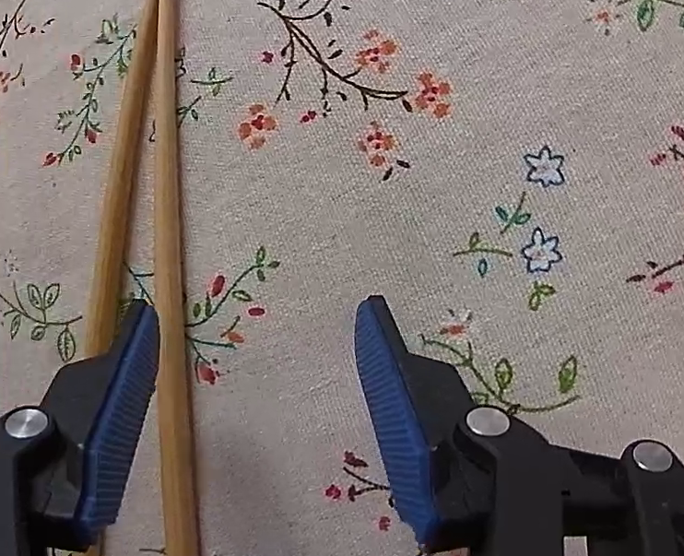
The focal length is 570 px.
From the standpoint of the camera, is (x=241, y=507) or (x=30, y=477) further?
(x=241, y=507)

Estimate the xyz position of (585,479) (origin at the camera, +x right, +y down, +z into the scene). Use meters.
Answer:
(0.037, 0.031, 0.077)

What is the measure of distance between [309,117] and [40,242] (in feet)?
0.31

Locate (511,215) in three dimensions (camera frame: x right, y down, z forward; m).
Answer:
(0.037, -0.013, 0.121)

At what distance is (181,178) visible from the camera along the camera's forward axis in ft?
0.48

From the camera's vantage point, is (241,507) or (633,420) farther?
(241,507)

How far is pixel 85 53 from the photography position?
0.16 m

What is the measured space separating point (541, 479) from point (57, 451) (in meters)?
0.07

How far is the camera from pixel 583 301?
115 mm

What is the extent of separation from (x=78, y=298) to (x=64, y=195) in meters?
0.03

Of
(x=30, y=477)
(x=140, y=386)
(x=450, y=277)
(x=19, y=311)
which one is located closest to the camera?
(x=30, y=477)

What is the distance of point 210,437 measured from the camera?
0.14 metres

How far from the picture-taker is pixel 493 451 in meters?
0.08

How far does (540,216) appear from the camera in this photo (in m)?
0.12

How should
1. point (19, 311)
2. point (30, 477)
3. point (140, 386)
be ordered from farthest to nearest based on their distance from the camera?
1. point (19, 311)
2. point (140, 386)
3. point (30, 477)

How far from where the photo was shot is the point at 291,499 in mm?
132

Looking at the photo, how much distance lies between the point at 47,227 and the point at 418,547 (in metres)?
0.14

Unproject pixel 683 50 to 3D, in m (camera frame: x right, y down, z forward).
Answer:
(0.082, -0.048, 0.108)

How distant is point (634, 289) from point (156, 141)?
0.418 ft

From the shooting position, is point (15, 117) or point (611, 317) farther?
point (15, 117)

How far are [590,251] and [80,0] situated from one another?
178 millimetres

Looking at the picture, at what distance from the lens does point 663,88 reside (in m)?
0.11

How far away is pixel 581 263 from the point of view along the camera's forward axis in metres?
0.12
